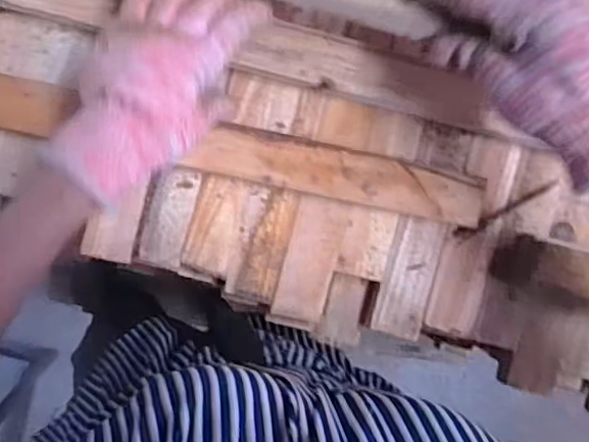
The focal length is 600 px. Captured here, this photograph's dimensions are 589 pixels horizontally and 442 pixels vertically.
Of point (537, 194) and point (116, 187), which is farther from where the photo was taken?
point (537, 194)

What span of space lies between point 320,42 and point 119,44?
169mm

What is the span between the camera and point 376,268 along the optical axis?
1.682ft

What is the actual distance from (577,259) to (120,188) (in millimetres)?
353

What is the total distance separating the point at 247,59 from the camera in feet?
1.56

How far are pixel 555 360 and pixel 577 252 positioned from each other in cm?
11.3

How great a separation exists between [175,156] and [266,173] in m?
0.11

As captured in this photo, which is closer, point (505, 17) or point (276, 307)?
point (505, 17)

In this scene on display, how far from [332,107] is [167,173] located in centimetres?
14.7

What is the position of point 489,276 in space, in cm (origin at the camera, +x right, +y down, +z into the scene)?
(15.8, 4.6, 53.4)

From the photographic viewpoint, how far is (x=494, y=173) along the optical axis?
1.745ft

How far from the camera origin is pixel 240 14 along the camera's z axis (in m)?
0.40

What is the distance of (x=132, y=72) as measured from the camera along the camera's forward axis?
36.5 centimetres

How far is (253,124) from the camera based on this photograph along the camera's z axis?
0.50 metres

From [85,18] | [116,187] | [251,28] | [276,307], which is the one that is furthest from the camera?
[276,307]

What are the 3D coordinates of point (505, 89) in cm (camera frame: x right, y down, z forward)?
(12.5, -8.1, 39.3)

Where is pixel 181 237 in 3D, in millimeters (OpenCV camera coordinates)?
(-97, 14, 489)

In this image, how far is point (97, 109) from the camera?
36.8 centimetres

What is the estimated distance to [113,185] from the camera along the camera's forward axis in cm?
35.9

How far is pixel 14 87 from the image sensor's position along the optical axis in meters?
0.45

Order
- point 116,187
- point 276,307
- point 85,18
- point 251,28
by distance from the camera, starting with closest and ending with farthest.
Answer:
point 116,187, point 251,28, point 85,18, point 276,307
